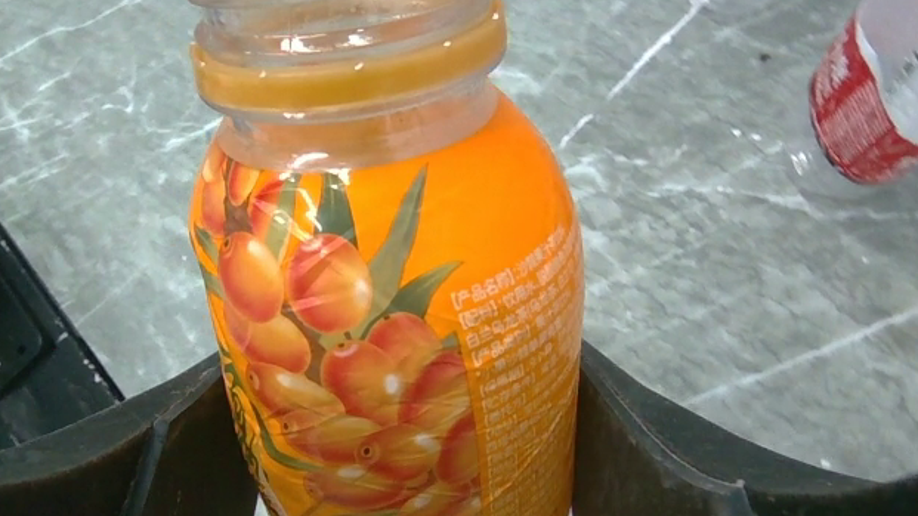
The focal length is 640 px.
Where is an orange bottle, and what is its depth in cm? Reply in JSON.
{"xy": [389, 238], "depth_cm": 7.5}
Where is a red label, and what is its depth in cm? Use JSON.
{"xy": [871, 155], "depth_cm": 27.7}
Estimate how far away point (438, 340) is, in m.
0.078
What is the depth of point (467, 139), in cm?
8.2
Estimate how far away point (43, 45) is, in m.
0.480
